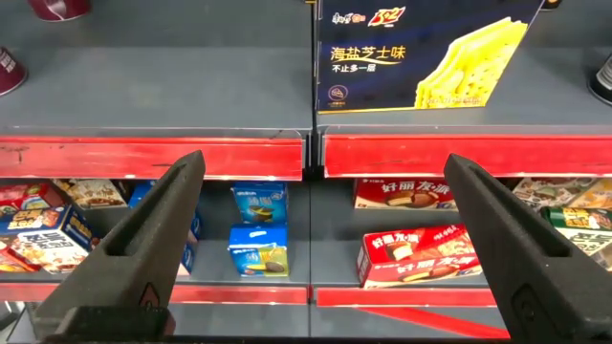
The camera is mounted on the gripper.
What is the distance between pixel 293,130 and pixel 147,241, measured point to point? [centimetres] Roughly is fine. Answer: I get 24 centimetres.
Tell me how far into the scene pixel 16,131 sits, measured from the camera. [centimetres] Roughly is fine. Answer: Pixel 16,131 sits about 29 centimetres away.
Which lies at the greater depth: pixel 382,162 or pixel 147,241? Answer: Pixel 382,162 is further away.
